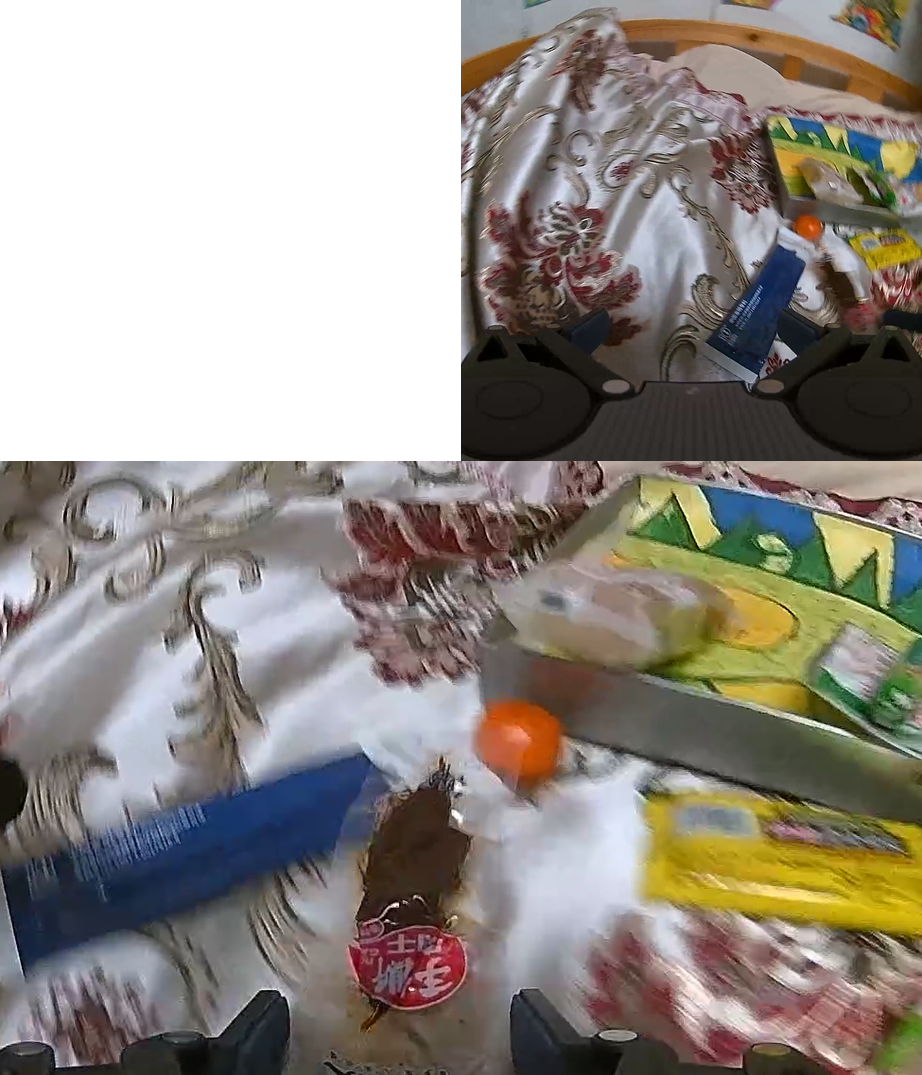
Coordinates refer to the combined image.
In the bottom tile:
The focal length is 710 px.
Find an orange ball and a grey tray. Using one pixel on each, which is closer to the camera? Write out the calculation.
Orange ball: at (519, 737), depth ≈ 24.8 cm
Grey tray: at (769, 743), depth ≈ 22.0 cm
Depths: 22.0 < 24.8
Answer: grey tray
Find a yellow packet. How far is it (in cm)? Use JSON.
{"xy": [798, 862], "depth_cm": 18.7}
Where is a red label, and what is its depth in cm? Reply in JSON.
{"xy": [407, 969], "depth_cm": 14.7}
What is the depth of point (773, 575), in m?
0.352
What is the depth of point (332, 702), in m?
0.287
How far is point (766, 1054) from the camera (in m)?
0.084
